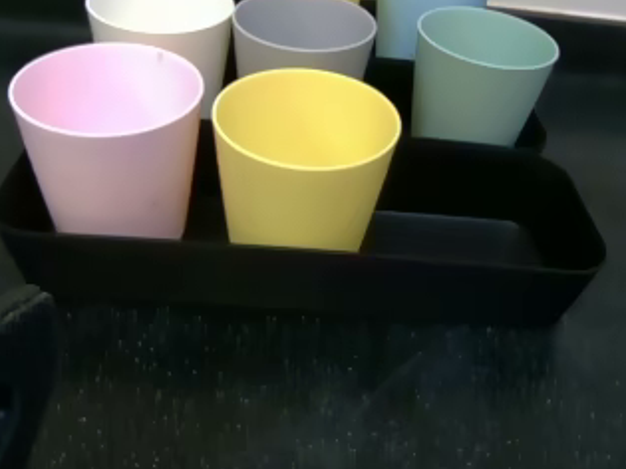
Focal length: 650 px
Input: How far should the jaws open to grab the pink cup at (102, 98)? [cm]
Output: approximately 6.4 centimeters
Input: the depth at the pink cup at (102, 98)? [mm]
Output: approximately 284 millimeters
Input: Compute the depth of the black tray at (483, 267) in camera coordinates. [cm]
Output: approximately 25.4 centimeters
